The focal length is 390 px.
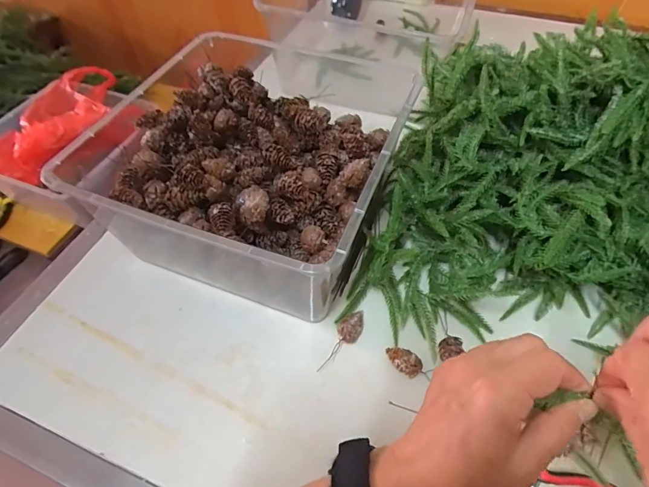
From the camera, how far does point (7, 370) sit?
39.6 centimetres

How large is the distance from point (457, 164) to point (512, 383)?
0.268m

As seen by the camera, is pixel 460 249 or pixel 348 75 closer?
pixel 460 249

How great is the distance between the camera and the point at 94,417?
0.365 metres

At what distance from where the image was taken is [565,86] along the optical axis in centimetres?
40.1

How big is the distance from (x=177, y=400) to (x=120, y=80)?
98.4 cm

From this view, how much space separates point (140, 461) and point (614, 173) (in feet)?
1.764

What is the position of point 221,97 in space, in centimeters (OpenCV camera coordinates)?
(-12.7, -18.0, 48.2)

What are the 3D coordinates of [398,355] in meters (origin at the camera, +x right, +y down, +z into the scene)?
(0.072, 0.110, 0.383)

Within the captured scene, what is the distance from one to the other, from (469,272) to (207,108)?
0.355 metres

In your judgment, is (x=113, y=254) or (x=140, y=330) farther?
(x=113, y=254)

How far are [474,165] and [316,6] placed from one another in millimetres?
563

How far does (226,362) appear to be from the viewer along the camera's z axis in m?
0.399

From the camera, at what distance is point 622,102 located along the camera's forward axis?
1.241 feet

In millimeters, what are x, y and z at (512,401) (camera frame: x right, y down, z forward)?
(103, 87, 215)

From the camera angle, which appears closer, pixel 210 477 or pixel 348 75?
pixel 210 477

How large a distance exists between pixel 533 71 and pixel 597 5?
558mm

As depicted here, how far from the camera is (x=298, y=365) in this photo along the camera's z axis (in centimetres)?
39.2

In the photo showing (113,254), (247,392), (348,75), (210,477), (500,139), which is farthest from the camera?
(348,75)

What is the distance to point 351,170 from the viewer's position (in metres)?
0.400

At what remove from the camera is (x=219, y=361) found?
1.310 ft

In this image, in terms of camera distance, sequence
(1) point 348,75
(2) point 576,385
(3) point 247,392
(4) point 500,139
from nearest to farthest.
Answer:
(2) point 576,385
(3) point 247,392
(4) point 500,139
(1) point 348,75

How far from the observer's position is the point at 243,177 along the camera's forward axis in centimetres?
41.3
